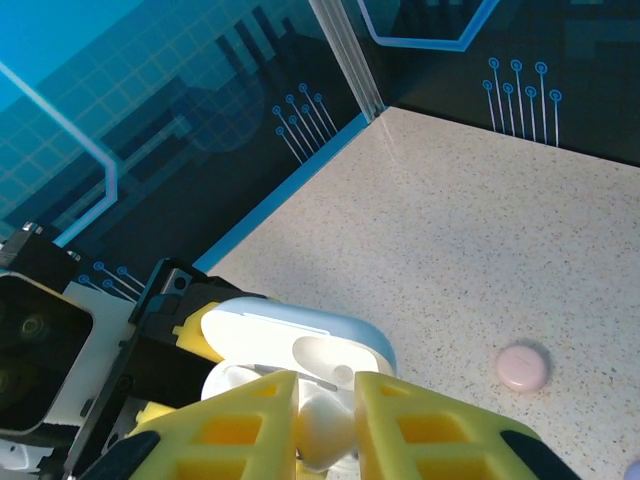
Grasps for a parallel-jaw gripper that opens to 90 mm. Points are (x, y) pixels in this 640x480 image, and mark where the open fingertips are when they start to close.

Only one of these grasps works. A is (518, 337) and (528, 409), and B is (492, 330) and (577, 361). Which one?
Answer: A

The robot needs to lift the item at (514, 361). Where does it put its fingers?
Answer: [[488, 375], [557, 367]]

